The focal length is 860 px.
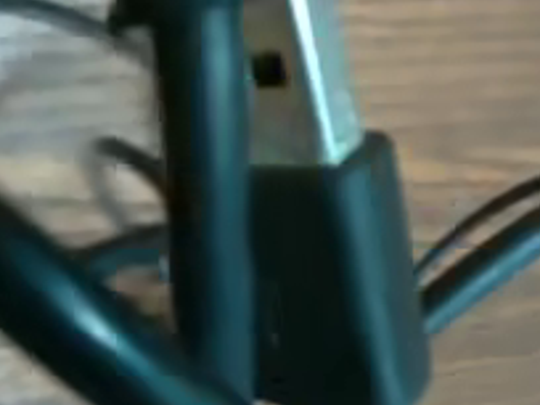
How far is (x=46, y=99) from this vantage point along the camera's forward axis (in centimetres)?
24.4

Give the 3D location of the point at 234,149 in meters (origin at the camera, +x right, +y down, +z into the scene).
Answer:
(-0.003, -0.004, 0.064)

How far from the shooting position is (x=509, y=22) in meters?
0.359

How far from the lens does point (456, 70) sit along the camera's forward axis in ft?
1.128

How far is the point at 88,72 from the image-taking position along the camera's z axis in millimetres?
251

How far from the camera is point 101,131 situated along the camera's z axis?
255 mm

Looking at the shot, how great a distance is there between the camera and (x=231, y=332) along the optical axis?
0.067 metres

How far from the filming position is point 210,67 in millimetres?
62

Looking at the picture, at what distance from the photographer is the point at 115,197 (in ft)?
0.851

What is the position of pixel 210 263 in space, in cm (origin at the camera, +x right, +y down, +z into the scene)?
(-0.5, 0.5, 6.6)

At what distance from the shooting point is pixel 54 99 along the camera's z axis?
0.805 feet

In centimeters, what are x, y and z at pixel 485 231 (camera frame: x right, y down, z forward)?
(8.8, 1.3, 36.5)
